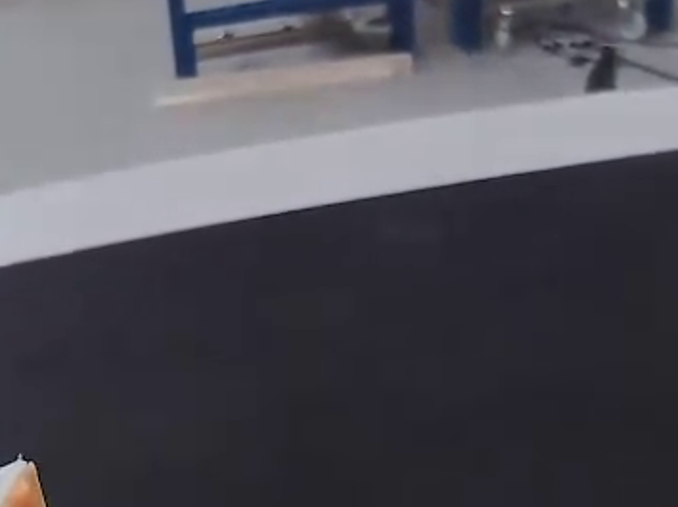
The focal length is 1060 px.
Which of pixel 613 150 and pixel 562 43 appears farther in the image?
pixel 562 43

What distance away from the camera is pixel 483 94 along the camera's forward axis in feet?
9.402

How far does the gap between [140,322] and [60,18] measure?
343.9cm

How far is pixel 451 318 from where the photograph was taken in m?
0.717

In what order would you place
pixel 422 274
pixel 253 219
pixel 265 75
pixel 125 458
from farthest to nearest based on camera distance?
pixel 265 75 > pixel 253 219 > pixel 422 274 > pixel 125 458

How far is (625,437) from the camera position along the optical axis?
0.601 m

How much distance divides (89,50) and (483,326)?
3.054 meters

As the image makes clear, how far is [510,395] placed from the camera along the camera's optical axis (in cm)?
64.4

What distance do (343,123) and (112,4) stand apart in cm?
162.2

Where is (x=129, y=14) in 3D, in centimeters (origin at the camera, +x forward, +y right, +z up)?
(381.9, -81.0, 90.9)

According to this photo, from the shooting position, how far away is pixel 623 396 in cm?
63.3

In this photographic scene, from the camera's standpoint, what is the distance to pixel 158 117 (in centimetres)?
294.2

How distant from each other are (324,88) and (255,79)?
0.200 metres

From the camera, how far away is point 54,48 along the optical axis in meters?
3.589

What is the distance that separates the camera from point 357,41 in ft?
10.415

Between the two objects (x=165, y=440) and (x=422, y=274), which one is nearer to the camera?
(x=165, y=440)

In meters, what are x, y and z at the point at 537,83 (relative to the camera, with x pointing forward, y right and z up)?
(2.934, 0.554, 0.488)

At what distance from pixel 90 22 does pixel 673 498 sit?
11.747ft

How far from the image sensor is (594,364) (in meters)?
0.662

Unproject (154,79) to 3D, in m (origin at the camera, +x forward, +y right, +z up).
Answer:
(3.190, -0.582, 0.543)

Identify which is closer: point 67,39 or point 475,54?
point 475,54

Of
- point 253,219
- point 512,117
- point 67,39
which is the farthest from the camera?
point 67,39

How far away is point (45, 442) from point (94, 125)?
241.7 cm
